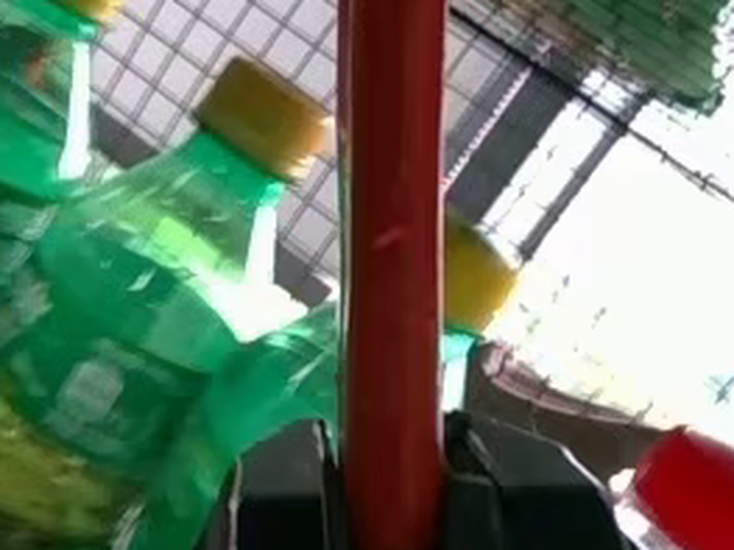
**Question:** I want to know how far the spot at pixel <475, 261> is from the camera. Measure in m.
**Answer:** About 0.242 m.

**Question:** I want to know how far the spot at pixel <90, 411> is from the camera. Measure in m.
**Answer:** About 0.253 m.

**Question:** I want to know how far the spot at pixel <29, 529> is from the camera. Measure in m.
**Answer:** About 0.265 m.

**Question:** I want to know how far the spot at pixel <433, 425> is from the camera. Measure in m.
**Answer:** About 0.077 m.

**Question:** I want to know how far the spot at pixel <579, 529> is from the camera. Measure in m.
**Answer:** About 0.074 m.

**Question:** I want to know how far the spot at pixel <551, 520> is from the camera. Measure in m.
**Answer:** About 0.075 m.

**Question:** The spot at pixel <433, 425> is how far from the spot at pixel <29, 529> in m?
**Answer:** About 0.215 m.

